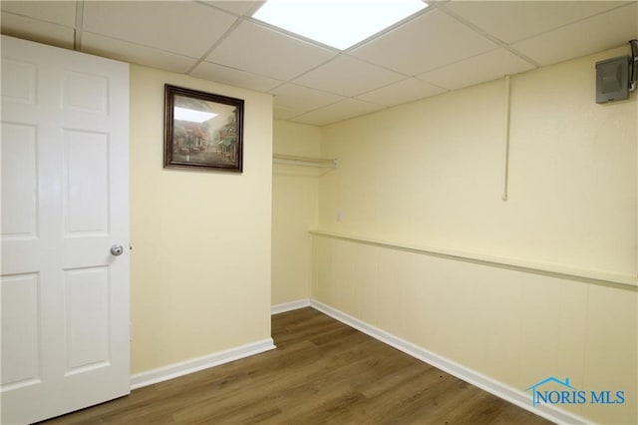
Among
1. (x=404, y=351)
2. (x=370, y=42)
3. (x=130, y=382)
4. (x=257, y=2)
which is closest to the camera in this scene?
(x=257, y=2)

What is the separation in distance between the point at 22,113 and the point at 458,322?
129 inches

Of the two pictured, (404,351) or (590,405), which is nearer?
(590,405)

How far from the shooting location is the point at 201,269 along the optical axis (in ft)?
8.82

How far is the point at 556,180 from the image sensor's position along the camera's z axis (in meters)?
2.20

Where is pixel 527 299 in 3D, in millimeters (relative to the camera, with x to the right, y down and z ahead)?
(1437, 600, 2279)

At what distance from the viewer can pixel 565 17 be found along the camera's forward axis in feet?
5.43

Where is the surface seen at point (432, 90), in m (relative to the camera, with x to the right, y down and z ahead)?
(0.95, -1.03, 2.78)

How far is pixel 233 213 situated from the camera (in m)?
2.83

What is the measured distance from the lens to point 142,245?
2.42 meters

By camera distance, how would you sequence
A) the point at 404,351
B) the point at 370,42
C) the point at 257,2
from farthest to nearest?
the point at 404,351 → the point at 370,42 → the point at 257,2

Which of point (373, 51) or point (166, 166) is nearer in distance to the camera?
point (373, 51)

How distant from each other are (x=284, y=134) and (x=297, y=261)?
1597mm

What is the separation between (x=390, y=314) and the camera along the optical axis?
325cm

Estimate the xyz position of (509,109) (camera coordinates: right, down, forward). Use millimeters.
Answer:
(1396, -754, 2422)

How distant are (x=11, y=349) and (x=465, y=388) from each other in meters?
2.98

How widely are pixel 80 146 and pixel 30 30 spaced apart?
0.66 meters

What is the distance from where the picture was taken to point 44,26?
6.00ft

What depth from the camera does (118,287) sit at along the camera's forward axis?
7.32 feet

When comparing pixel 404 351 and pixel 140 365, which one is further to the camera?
pixel 404 351

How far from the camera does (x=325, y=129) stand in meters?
4.23

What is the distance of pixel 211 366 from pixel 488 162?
2753 mm

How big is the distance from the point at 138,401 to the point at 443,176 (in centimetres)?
287
